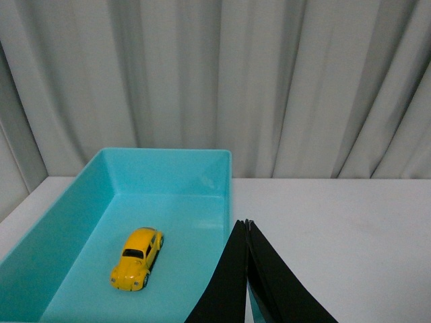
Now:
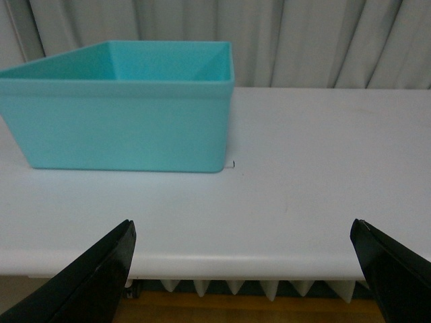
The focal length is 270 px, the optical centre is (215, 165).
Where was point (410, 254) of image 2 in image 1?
on the gripper
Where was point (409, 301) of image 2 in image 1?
on the gripper
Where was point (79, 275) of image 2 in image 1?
on the gripper
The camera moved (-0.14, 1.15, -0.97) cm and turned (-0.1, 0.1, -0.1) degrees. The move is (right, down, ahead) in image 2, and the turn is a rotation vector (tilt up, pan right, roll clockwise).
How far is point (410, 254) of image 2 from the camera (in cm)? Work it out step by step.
Match in image 1: it moves with the camera, so can't triangulate
Depth by eye ≈ 7.8 cm
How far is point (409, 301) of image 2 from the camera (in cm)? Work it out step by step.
Match in image 1: it moves with the camera, so can't triangulate
Depth by eye ≈ 7.4 cm
